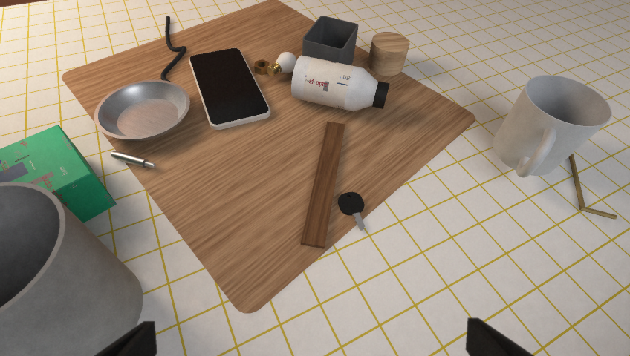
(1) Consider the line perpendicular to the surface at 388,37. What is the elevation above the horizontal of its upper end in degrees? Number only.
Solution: 90
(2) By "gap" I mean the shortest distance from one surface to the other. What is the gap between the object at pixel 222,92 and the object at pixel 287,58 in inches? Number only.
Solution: 0.7
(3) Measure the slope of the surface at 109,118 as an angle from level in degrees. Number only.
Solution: 46
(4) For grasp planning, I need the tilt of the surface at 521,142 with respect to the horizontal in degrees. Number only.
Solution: 87
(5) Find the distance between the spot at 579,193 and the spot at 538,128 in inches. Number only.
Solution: 3.5
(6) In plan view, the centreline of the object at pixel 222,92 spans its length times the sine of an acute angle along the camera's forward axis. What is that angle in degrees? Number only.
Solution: 67
